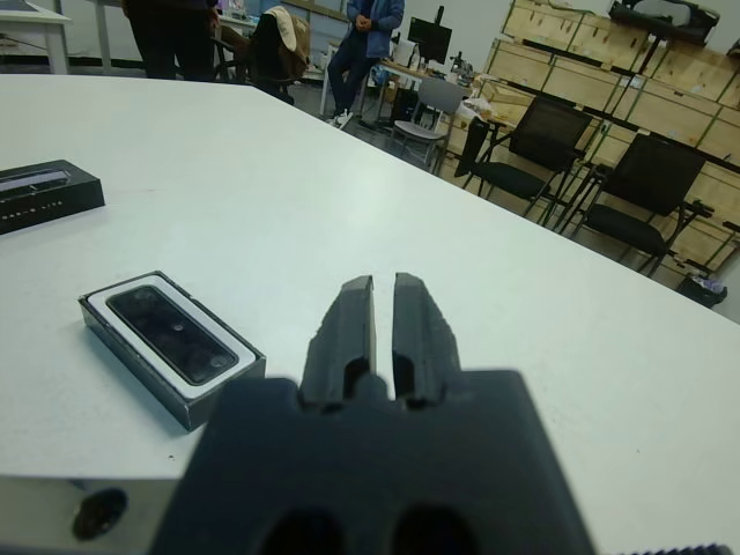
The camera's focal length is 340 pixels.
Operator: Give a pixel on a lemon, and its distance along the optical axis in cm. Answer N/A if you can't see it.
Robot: N/A
Operator: From where this photo was taken, how far away is the box at (171, 342) in cm? Tell me briefly. Answer N/A if you can't see it.
Robot: Looks like 18.9 cm.
